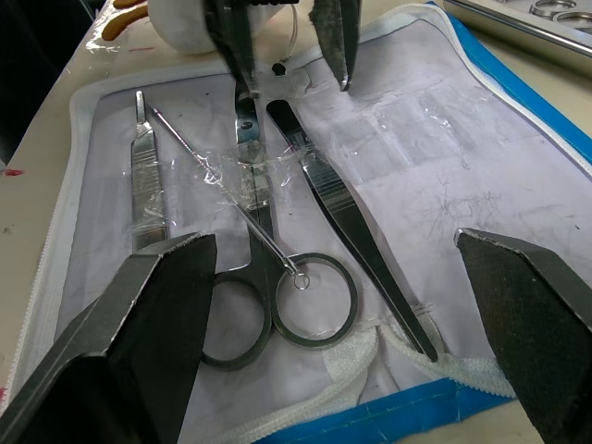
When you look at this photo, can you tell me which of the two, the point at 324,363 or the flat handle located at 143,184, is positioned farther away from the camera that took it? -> The flat handle located at 143,184
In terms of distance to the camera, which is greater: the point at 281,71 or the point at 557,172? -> The point at 281,71
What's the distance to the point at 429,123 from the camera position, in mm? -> Approx. 147 mm
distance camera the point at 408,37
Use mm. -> Approx. 179 mm
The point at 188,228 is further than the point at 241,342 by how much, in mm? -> Approx. 24 mm
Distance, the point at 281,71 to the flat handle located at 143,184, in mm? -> Approx. 89 mm
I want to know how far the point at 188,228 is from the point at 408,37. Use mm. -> Approx. 144 mm
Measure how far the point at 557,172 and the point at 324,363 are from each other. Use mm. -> Approx. 101 mm
